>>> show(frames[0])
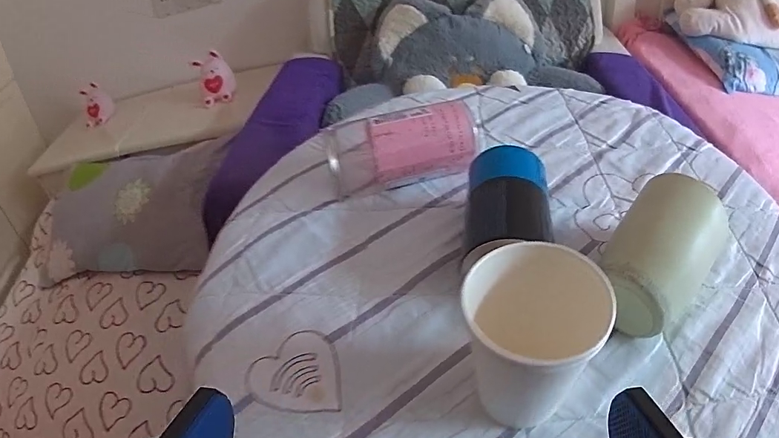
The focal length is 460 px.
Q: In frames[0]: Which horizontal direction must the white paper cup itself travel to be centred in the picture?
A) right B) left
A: B) left
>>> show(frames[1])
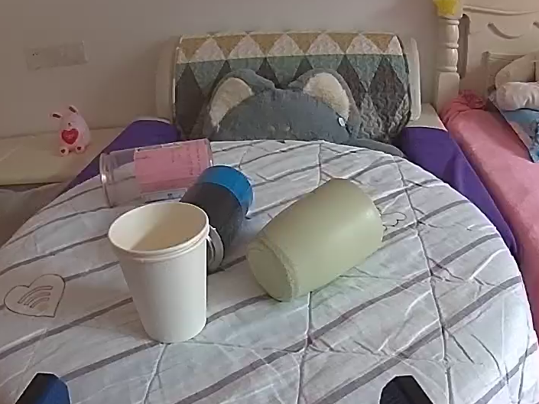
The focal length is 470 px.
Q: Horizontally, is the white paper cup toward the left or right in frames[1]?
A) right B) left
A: B) left
